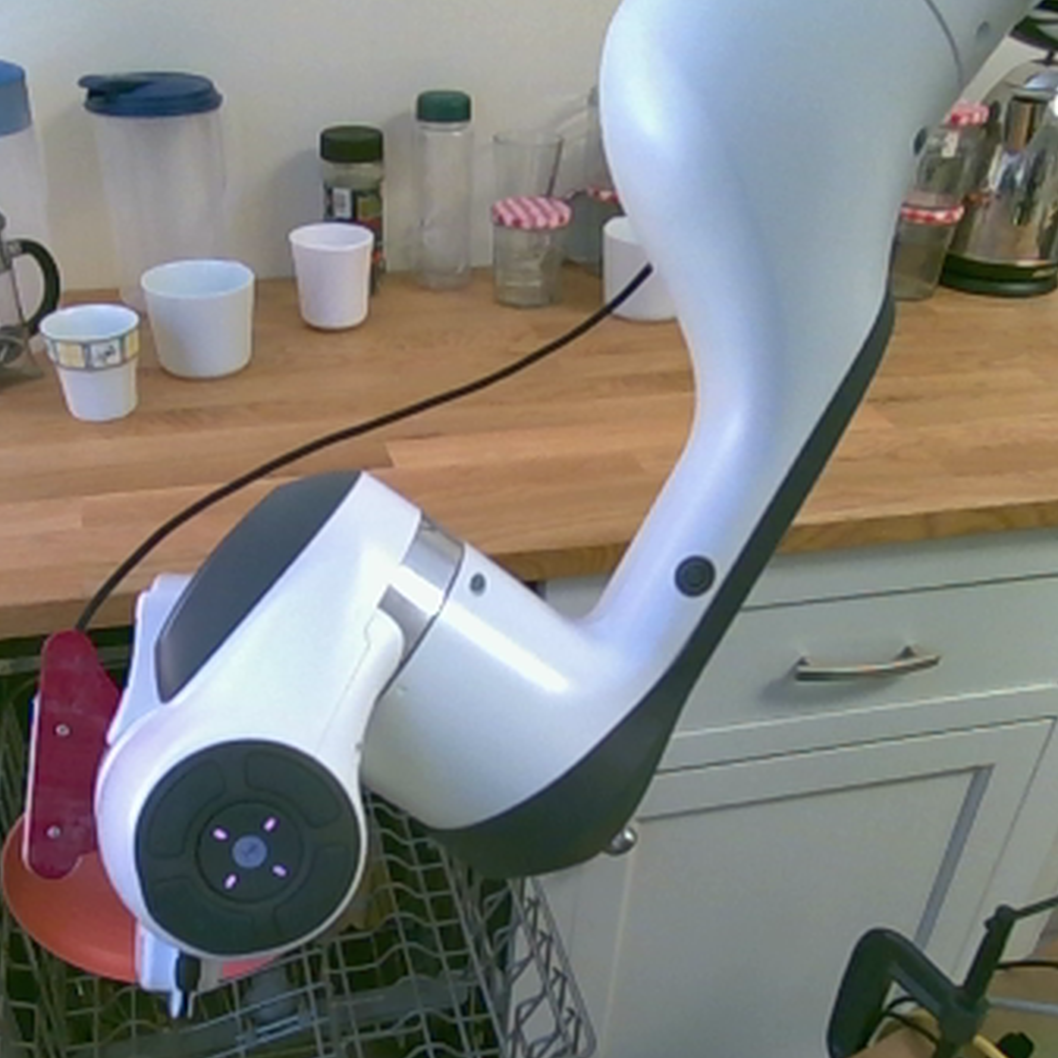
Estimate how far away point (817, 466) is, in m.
0.42
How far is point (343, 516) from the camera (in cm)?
42.3
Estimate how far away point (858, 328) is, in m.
0.40
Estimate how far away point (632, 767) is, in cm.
44.7
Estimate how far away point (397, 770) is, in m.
0.45
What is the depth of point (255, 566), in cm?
41.9
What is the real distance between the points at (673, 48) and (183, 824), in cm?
27.2
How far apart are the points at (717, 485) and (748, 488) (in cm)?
1.1
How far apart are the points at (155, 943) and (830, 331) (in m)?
0.37
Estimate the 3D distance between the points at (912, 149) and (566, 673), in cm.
19.5
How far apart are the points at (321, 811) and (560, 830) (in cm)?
10.5
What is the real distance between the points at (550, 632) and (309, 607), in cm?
9.6
